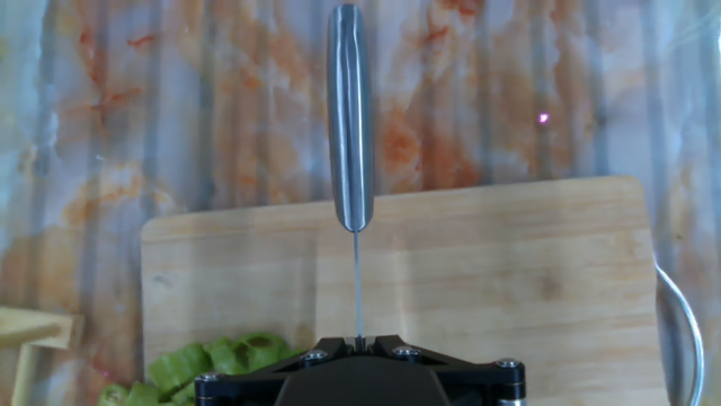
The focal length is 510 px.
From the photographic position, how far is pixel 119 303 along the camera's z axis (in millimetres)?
356

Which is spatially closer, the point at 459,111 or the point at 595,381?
the point at 595,381

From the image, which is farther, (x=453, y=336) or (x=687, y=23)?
(x=687, y=23)

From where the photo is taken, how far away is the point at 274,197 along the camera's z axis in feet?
1.192

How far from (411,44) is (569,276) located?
0.646 ft

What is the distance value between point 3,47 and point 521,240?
1.328ft

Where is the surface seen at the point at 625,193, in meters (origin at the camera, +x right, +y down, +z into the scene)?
(0.174, -0.011, 0.340)

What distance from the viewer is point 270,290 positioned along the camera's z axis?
0.338 meters

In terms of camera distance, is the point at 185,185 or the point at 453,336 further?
the point at 185,185

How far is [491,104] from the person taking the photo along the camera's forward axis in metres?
0.368

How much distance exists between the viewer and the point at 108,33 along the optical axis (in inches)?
15.00

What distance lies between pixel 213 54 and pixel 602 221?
0.978ft

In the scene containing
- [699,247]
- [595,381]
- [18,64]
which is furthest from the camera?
[18,64]

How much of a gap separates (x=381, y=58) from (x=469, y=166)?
10.2 centimetres

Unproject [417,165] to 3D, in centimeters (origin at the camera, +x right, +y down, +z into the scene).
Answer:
(3.7, -3.2, 36.4)

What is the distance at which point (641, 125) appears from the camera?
364mm

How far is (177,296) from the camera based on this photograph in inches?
13.34

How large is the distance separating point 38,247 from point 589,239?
1.250 feet

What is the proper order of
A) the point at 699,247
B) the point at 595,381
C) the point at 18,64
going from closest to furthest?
the point at 595,381, the point at 699,247, the point at 18,64

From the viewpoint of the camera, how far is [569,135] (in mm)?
364

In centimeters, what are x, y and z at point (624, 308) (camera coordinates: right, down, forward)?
(16.8, 6.4, 33.1)

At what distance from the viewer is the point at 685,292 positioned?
349 millimetres

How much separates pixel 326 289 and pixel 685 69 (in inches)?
11.85
